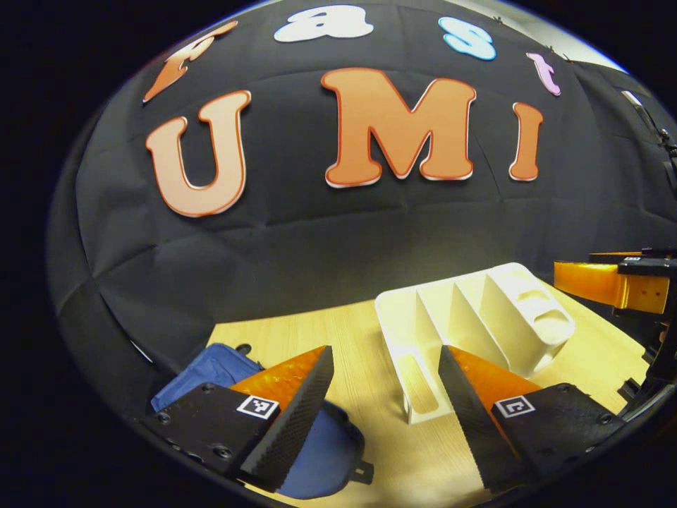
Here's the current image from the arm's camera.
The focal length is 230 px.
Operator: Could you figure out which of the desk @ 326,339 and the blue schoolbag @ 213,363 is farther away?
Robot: desk
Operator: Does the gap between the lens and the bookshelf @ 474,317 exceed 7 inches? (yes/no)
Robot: Yes
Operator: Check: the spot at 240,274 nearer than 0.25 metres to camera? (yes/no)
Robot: No
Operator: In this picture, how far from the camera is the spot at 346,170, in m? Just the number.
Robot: 0.46
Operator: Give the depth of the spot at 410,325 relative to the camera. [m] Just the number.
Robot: 0.46
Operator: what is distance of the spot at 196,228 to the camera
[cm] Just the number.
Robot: 51
